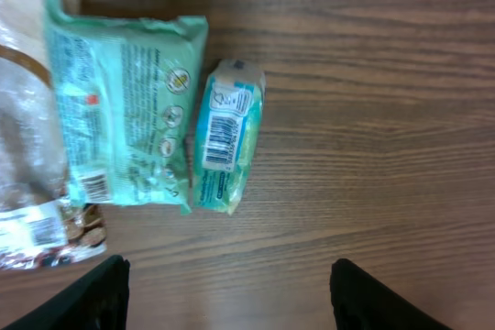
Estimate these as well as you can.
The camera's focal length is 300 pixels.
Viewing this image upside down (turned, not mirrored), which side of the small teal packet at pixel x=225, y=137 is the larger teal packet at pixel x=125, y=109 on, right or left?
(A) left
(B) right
B
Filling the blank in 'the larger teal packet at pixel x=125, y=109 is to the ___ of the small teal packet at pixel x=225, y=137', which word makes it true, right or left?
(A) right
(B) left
B
